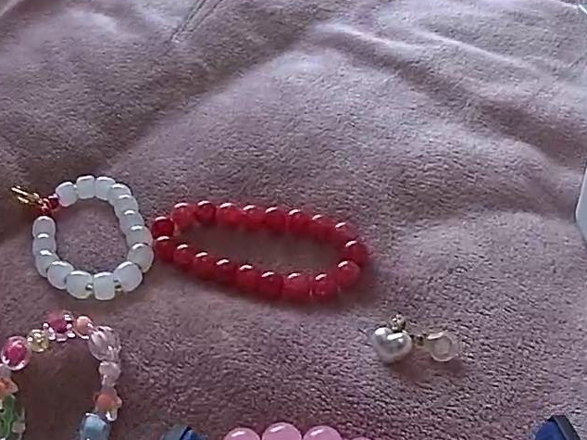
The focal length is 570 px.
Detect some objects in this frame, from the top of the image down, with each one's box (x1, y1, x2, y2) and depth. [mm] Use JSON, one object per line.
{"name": "white bead bracelet", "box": [12, 175, 154, 301], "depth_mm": 191}
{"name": "red bead bracelet", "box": [150, 201, 369, 301], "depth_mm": 207}
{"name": "silver earring", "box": [370, 315, 462, 364], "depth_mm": 181}

